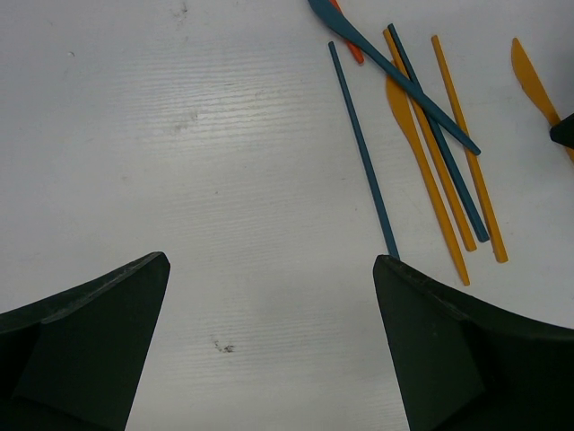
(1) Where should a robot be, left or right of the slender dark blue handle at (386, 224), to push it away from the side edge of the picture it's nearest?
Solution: right
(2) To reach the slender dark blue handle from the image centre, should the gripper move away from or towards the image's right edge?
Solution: towards
